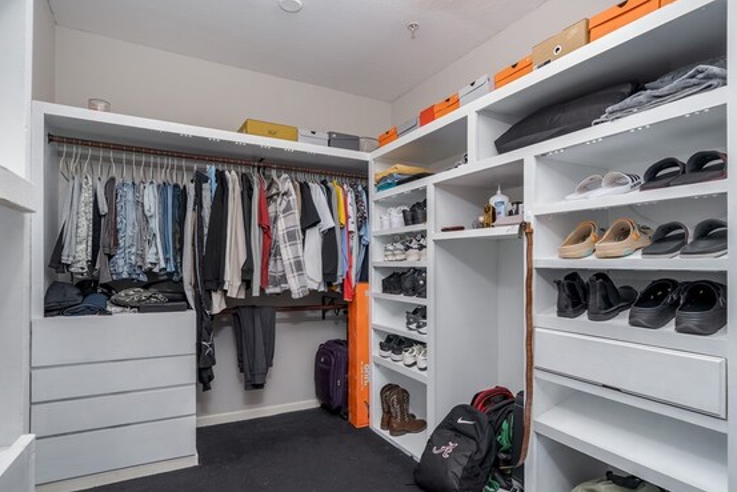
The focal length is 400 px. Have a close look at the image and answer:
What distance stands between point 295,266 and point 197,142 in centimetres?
98

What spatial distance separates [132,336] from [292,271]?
3.21 feet

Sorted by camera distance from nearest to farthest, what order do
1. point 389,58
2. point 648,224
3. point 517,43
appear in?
1. point 648,224
2. point 517,43
3. point 389,58

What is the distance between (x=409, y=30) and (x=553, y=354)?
7.03 feet

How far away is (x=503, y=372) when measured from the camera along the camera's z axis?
96.4 inches

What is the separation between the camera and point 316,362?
3.10m

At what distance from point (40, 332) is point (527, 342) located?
230cm

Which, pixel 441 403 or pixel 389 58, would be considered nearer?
pixel 441 403

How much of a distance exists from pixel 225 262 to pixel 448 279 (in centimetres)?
135

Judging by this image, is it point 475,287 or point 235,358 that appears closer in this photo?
point 475,287

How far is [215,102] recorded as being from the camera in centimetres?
299

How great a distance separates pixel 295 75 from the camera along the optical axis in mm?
3214

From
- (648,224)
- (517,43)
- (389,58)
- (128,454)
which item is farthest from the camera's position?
(389,58)

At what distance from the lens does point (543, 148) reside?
65.6 inches

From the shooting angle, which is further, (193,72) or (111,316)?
(193,72)

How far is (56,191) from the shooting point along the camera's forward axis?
7.55 feet

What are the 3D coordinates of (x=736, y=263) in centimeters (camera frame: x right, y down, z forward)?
(101, 5, 112)

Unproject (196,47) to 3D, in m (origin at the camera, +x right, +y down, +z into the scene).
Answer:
(-1.21, -1.39, 2.79)

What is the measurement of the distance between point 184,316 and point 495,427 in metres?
1.79

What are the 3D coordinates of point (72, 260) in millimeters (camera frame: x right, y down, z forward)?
(-1595, 81, 2087)

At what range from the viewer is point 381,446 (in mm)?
2457

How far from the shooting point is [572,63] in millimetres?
1565

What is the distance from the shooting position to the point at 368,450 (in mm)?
2398
